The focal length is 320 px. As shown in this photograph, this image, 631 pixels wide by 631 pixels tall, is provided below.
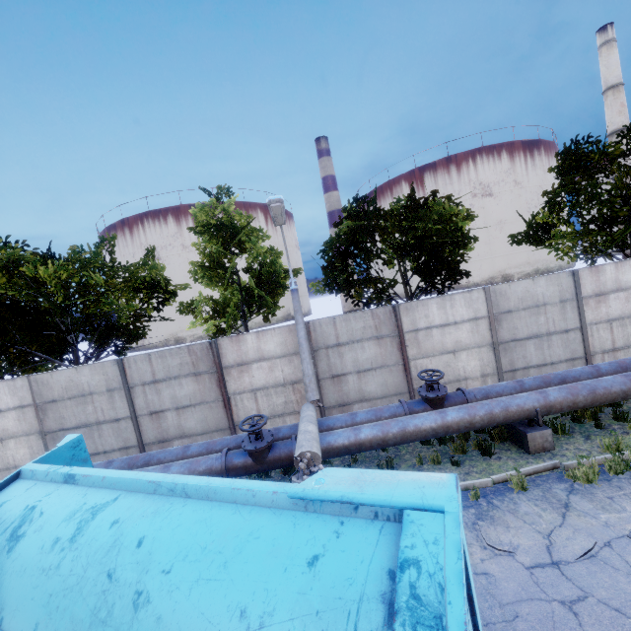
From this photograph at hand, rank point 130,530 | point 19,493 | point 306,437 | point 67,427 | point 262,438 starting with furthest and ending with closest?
point 67,427, point 262,438, point 306,437, point 19,493, point 130,530

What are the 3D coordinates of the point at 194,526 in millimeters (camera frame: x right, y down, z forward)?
(-1037, 1816, 2709)

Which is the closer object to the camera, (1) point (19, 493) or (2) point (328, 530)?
(2) point (328, 530)

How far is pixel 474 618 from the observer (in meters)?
2.09

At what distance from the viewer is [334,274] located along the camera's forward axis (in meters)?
16.6

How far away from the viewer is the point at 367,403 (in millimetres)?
10086

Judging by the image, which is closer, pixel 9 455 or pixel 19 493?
pixel 19 493

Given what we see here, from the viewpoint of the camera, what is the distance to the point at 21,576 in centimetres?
299

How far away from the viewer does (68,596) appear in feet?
8.70

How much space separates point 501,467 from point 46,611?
7.65 metres

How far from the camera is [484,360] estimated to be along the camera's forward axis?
33.1 ft

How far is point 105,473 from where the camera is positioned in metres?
3.73

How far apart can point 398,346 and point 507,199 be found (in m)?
78.1

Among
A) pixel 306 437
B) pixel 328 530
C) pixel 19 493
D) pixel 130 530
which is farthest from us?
pixel 306 437

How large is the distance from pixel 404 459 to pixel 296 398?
3677mm

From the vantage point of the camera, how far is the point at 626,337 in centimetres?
1017

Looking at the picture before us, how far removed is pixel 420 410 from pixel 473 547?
3227mm

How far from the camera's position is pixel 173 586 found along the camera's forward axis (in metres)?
2.36

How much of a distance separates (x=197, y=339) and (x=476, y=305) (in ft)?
230

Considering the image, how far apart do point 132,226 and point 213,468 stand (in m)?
79.5

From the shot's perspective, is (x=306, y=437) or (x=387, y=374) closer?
(x=306, y=437)

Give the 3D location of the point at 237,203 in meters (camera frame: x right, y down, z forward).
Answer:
(-18.68, -26.67, 75.19)

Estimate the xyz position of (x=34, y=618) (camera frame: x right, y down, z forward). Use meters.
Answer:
(-2.41, 2.59, 2.70)
